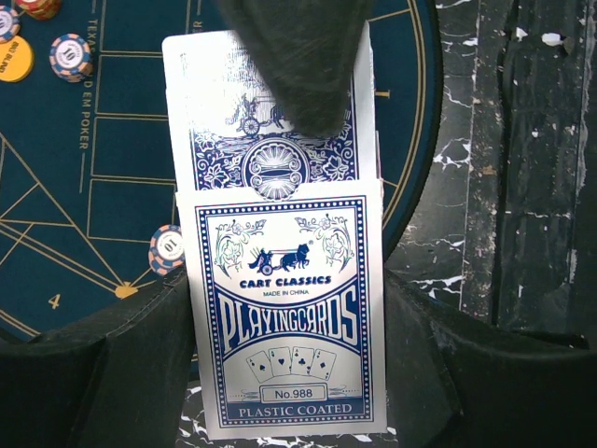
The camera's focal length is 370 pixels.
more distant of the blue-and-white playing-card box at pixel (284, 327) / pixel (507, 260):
pixel (507, 260)
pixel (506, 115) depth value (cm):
34.8
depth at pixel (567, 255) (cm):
34.2
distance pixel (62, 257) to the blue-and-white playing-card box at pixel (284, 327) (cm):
34.1
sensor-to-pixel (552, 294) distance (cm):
34.2
